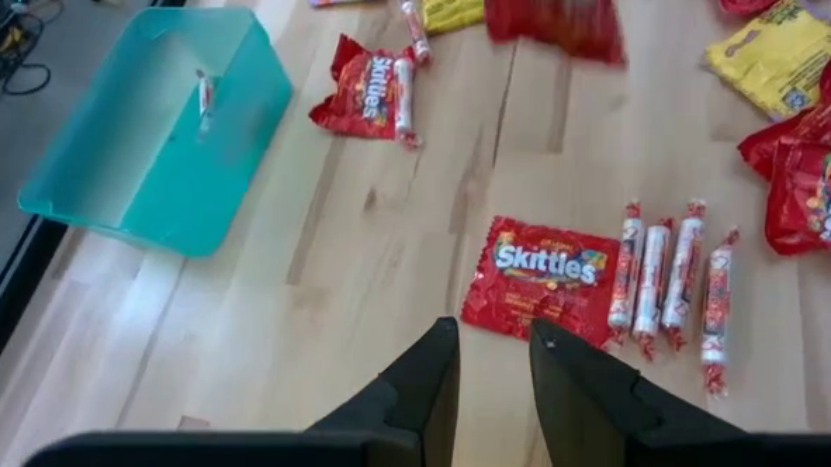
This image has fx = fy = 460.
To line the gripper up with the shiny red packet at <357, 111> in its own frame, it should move 8 cm left and 4 cm up.
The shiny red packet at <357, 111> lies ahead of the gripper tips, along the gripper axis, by 27 cm.
